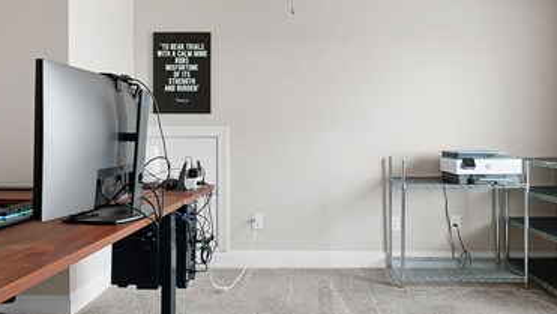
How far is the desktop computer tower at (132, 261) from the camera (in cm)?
213.7
